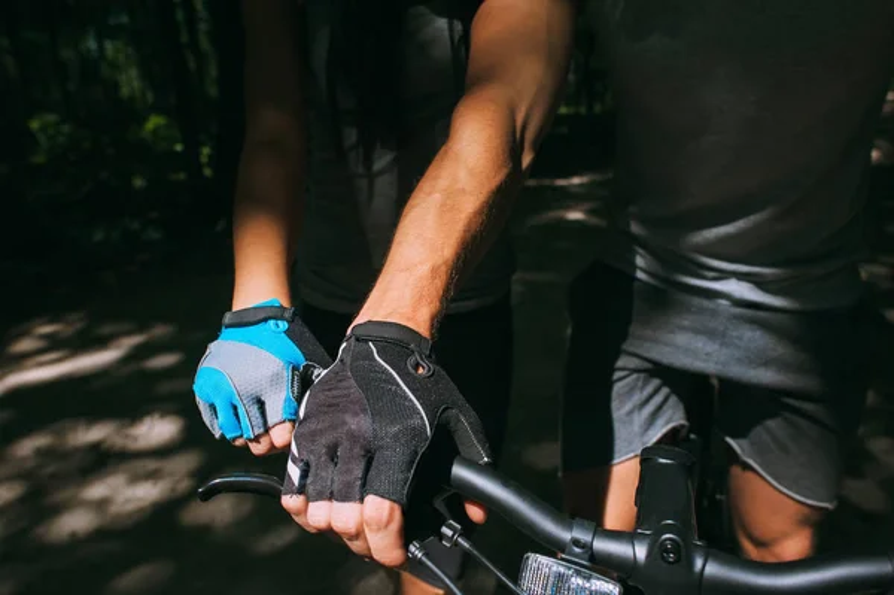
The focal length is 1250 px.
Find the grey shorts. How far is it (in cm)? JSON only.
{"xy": [678, 376], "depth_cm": 150.9}
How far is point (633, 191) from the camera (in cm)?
145.6
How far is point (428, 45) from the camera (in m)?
1.444
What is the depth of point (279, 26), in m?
1.423
